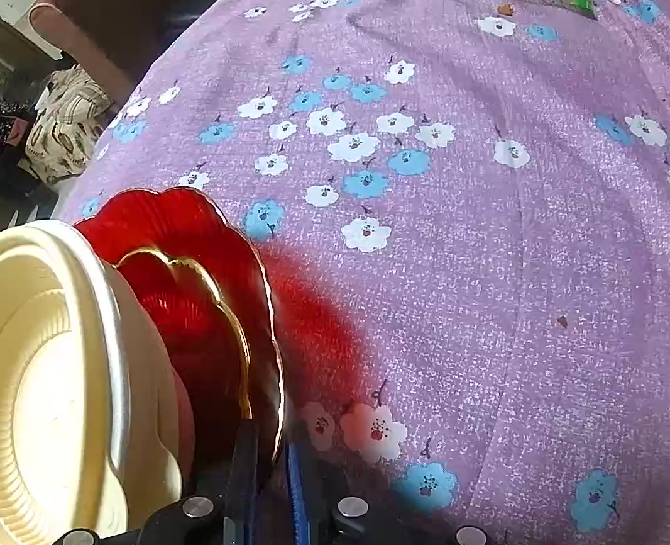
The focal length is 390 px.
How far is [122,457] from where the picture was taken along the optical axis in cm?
7.3

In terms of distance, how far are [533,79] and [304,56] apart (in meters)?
0.161

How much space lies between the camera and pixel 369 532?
0.065 m

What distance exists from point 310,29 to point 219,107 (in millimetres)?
105

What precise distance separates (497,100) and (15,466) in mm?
311

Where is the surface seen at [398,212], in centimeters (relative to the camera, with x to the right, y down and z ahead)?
(3.0, -2.9, 18.0)

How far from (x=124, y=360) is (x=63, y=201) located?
2395mm

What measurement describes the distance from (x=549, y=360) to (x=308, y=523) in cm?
11.3

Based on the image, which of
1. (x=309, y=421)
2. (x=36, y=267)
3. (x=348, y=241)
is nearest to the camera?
(x=36, y=267)

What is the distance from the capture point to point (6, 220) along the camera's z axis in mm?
2187

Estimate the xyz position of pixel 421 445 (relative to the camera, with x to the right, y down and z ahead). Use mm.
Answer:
(35, 63, 134)

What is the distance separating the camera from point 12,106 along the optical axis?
5.232 feet

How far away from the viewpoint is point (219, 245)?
5.79 inches

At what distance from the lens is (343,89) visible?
229 mm

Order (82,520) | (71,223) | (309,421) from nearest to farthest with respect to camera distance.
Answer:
(82,520) → (309,421) → (71,223)

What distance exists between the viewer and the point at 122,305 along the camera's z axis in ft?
0.305

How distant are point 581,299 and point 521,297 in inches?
1.10

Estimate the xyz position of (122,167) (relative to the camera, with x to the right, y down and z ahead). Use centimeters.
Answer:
(-16.1, -8.8, 26.2)

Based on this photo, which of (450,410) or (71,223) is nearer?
(450,410)

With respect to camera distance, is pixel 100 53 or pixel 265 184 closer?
pixel 265 184

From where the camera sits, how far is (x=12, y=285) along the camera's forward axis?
12.0 centimetres

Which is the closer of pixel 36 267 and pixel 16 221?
pixel 36 267

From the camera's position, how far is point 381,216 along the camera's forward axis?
0.597 feet
